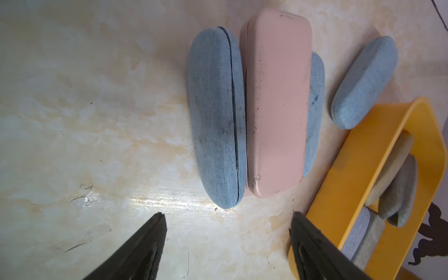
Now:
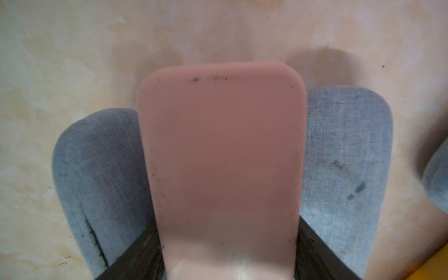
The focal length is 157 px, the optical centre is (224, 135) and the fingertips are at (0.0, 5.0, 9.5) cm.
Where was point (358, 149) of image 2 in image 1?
[315, 78]
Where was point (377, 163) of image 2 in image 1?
[321, 86]
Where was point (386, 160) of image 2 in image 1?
[324, 86]
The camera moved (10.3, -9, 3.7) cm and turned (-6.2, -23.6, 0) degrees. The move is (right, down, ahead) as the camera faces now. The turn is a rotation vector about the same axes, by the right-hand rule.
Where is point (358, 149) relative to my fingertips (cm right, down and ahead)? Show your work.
Match in image 1: (315, 78)
Lens distortion: small
Without the rotation = (315, 78) rotated by (6.2, 23.6, 0) degrees = (450, 24)
Disparity in y = 24 - 149 = -125 px
Pixels from centre = 24 - 135 = -111 px
Depth = (focal length · move down - pixels from centre · move ahead) / disparity = (157 · (-9) - (-111) · 3.7) / (-125) = (-1413 - (-410.7)) / (-125) = -1002.3 / (-125) = 8.0 cm
Right of the camera = (x - centre x) · depth / focal length = (358 - 224) · 8.0 / 157 = 6.8 cm
Down from the camera = (y - centre y) · depth / focal length = (149 - 135) · 8.0 / 157 = 0.7 cm
Offset = (right, down, depth) - fingertips = (6.8, 0.7, 8.0) - (0.0, 5.0, 9.5) = (6.8, -4.3, -1.5) cm
Between the fingers? no
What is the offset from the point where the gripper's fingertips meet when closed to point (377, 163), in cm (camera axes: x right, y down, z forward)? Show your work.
Match in image 1: (321, 86)
Lens distortion: small
Without the rotation = (321, 86) rotated by (6.2, 23.6, 0) degrees = (463, 35)
Disparity in y = 35 - 163 = -128 px
Pixels from centre = 35 - 135 = -100 px
Depth = (focal length · move down - pixels from centre · move ahead) / disparity = (157 · (-9) - (-100) · 3.7) / (-128) = (-1413 - (-370)) / (-128) = -1043 / (-128) = 8.1 cm
Right of the camera ≈ 8.0 cm
Down from the camera ≈ 1.3 cm
Offset = (right, down, depth) - fingertips = (8.0, 1.3, 8.1) - (0.0, 5.0, 9.5) = (8.0, -3.7, -1.4) cm
Between the fingers? no
